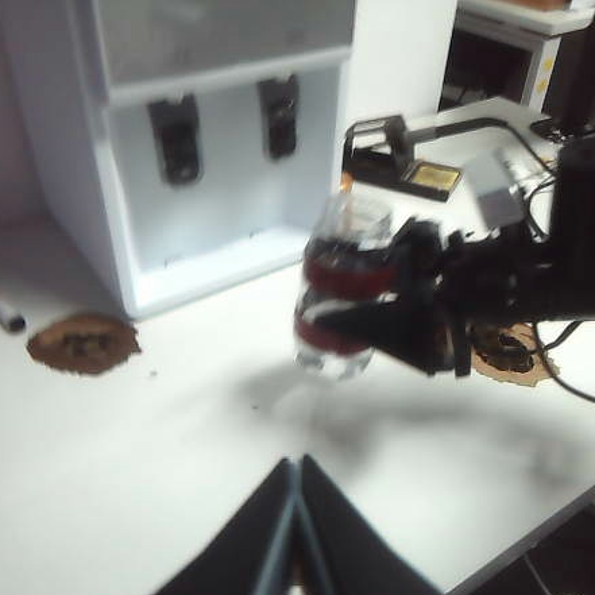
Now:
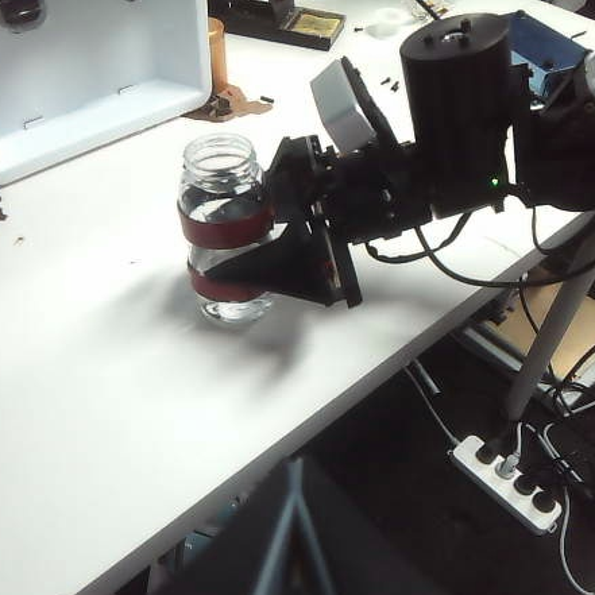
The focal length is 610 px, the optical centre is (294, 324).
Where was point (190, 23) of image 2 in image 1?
[325, 175]
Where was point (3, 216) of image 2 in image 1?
[138, 349]
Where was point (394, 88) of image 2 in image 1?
hidden
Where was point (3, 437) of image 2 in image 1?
[124, 586]
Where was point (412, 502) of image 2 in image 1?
out of view
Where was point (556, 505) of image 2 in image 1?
out of view
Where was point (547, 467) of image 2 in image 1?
out of view
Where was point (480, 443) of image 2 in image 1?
out of view
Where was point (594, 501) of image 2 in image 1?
out of view
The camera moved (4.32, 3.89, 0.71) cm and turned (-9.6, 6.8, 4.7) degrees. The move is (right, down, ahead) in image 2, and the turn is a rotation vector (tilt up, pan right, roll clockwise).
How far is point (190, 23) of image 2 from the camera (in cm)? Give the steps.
In image 1: (325, 175)
Lens distortion: small
Without the rotation = (325, 175) rotated by (9.6, -6.8, -4.7) degrees = (235, 61)
Shift in x = 235 - 190 = 45 px
Pixels from centre = 235 - 294 = -59 px
Depth = (focal length · move right - pixels from centre · move ahead) / shift = (610 · 4.32 - (-59) · 0.71) / 45 = (2635.2 - (-41.89)) / 45 = 2677.09 / 45 = 59.5 cm
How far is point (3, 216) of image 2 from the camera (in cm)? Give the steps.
In image 1: (138, 349)
Lens distortion: small
Without the rotation = (138, 349) rotated by (9.6, -6.8, -4.7) degrees = (55, 262)
Shift in x = 55 - 3 = 52 px
Pixels from centre = 55 - 294 = -239 px
Depth = (focal length · move right - pixels from centre · move ahead) / shift = (610 · 4.32 - (-239) · 0.71) / 52 = (2635.2 - (-169.69)) / 52 = 2804.89 / 52 = 53.9 cm
